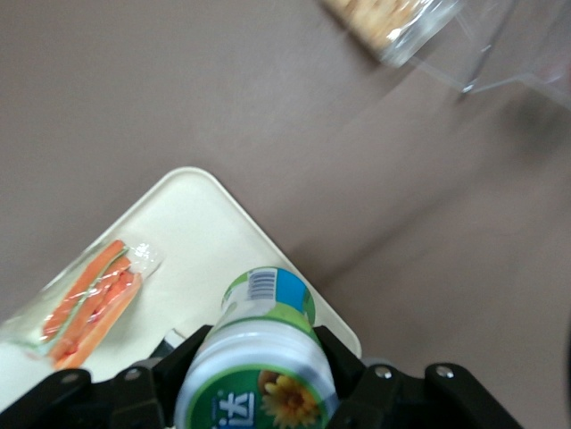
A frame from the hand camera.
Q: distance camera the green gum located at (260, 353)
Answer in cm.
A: 11.0 centimeters
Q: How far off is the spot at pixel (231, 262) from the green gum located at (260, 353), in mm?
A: 235 millimeters
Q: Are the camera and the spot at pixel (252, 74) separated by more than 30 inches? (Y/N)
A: N
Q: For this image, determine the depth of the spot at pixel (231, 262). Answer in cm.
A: 34.0 centimeters
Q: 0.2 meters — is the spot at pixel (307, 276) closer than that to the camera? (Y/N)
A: N
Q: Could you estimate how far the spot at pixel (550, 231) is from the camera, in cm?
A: 33.5 centimeters
